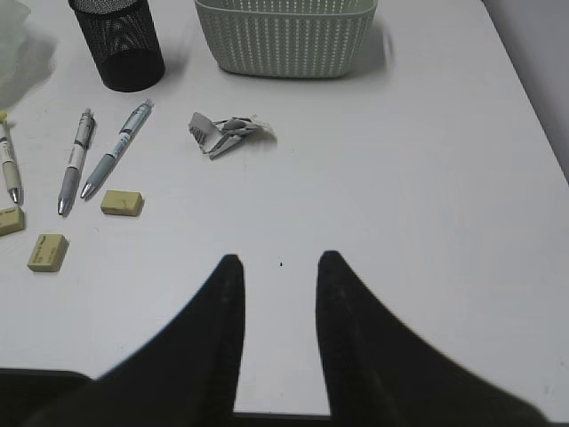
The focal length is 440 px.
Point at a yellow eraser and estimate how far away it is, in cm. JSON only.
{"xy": [50, 249], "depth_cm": 37.0}
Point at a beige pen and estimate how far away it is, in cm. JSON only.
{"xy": [6, 153], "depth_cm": 45.3}
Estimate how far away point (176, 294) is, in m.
0.357
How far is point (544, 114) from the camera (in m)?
0.501
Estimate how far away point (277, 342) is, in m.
0.332
